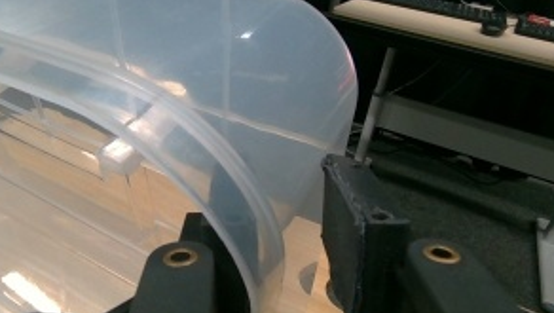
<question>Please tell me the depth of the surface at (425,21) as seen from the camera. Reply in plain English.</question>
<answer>In this image, the depth of the surface at (425,21) is roughly 117.2 centimeters.</answer>
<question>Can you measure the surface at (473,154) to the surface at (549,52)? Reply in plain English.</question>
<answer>A string stretched from the surface at (473,154) to the surface at (549,52) would measure 60.7 centimeters.</answer>
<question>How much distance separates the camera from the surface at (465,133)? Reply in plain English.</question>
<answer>The z-distance from the camera to the surface at (465,133) is 159.2 centimeters.</answer>
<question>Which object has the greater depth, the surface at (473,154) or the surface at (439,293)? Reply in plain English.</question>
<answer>Between the surface at (473,154) and the surface at (439,293), the object deeper in the scene is the surface at (473,154).</answer>
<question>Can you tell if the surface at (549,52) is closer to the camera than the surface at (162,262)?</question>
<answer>nope</answer>
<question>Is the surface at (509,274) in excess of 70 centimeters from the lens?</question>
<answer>yep</answer>
